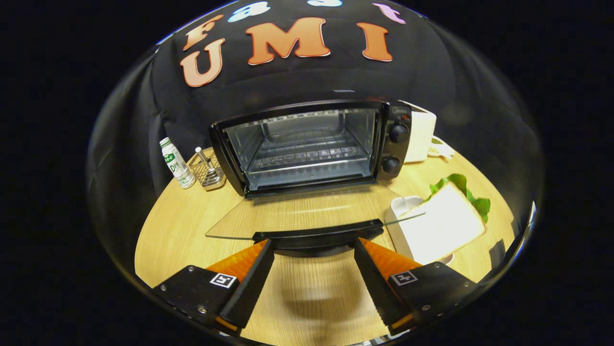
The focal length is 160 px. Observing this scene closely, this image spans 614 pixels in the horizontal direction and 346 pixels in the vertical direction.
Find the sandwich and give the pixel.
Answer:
(446, 223)

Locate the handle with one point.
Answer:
[319,233]

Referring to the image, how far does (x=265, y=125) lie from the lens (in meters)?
0.43

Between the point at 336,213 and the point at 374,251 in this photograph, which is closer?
the point at 374,251

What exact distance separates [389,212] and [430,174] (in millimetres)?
221

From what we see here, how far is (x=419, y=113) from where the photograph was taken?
0.898ft

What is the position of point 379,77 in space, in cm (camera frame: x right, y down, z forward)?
(30.6, -52.6, 51.2)

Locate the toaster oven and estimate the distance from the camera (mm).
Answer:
(307, 144), 410 mm

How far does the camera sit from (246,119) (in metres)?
0.21

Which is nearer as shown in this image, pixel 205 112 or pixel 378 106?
pixel 378 106

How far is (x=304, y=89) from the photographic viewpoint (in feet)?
1.84

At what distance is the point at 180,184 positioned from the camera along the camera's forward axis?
0.38 metres

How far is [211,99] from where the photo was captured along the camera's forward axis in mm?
544

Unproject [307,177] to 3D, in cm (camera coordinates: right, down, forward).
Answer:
(-0.7, -0.6, 31.6)

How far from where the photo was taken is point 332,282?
0.17 meters

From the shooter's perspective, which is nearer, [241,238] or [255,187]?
[241,238]

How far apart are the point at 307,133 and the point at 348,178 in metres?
0.24

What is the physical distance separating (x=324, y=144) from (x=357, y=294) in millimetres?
377

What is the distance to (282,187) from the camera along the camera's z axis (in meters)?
0.30

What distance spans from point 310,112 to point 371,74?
0.58 meters
